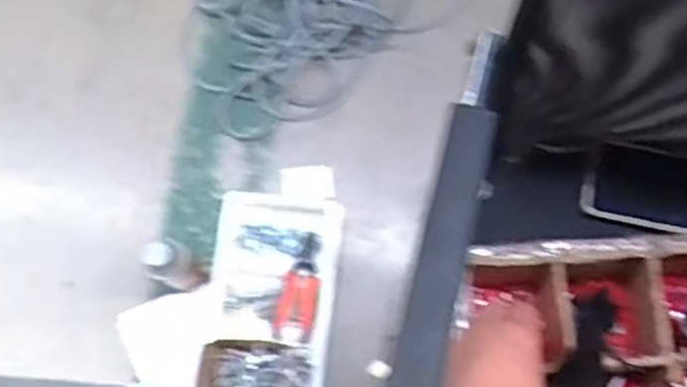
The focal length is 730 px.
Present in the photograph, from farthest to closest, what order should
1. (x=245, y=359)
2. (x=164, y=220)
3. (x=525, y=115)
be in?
(x=164, y=220) > (x=245, y=359) > (x=525, y=115)

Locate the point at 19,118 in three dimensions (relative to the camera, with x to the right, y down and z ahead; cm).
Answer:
(-52.8, -12.2, 118.4)

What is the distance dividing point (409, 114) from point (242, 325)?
1.288 feet

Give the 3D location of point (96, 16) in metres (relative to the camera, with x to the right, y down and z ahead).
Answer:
(-0.407, -0.292, 1.198)

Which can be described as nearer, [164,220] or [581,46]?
[581,46]

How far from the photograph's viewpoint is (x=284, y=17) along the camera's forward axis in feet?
3.693

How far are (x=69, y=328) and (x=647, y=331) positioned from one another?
0.822m

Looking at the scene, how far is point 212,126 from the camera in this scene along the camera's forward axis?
112.8 centimetres

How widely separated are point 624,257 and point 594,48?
0.243m

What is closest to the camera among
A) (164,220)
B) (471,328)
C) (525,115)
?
(471,328)

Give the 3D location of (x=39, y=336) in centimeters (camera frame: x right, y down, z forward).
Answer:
(-45.3, 21.4, 108.5)

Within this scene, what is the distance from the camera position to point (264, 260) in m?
1.071

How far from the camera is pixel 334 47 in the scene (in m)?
1.120

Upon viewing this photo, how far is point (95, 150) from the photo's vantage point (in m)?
1.162

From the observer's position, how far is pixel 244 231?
3.613 feet

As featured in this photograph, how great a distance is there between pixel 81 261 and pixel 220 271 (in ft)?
0.747

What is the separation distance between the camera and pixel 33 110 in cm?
118.6

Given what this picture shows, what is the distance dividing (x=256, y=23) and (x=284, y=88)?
0.374ft

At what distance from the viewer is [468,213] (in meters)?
0.485

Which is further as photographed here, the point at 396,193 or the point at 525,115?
the point at 396,193

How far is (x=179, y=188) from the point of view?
1106mm

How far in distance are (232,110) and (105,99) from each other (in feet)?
0.709

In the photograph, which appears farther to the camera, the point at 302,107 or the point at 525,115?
the point at 302,107
